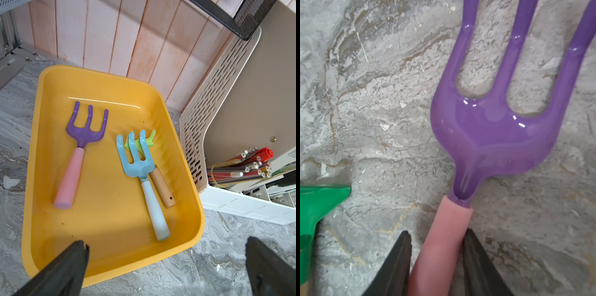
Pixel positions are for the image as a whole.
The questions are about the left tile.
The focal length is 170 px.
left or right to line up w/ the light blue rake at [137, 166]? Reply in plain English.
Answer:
Horizontally, the light blue rake at [137, 166] is offset from the gripper to the left.
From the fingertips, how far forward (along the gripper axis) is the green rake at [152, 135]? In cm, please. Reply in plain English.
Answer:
In the gripper's forward direction, the gap from the tips to the green rake at [152, 135] measures 29.5 cm.
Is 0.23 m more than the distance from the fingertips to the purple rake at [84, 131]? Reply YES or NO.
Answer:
NO.
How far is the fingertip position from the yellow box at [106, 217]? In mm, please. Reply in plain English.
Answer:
From the end effector fingertips to the yellow box at [106, 217] it is 216 mm.
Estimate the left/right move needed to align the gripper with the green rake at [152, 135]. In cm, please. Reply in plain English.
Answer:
For the fingers to line up with the green rake at [152, 135], the hand should shift 3.0 cm left.
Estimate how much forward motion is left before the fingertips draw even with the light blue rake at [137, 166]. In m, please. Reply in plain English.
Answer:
Counting only the direction the gripper points, the light blue rake at [137, 166] is ahead of the jaw tips by 0.226 m.
